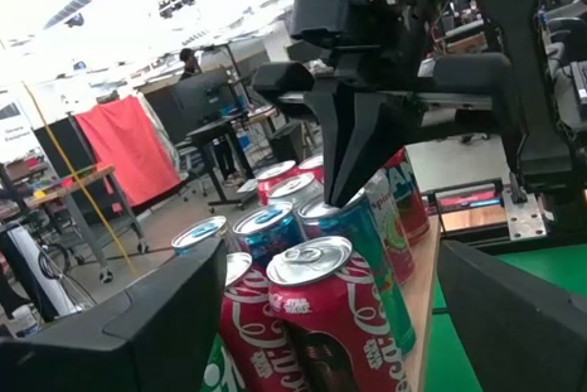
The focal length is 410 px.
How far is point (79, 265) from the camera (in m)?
4.13
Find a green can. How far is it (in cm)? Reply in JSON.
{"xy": [347, 221], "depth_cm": 28.7}
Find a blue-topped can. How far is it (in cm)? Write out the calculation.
Position in the image: (268, 232)
Endpoints: (243, 250), (294, 215)
Apparent span = sqrt((294 - 243)**2 + (250 - 215)**2) = 62 px
Actual span ~ 4.7 cm
Depth = focal length * actual span / apparent span = 410 * 4.7 / 62 = 31.1 cm
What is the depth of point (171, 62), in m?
5.27
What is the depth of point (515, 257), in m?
0.64
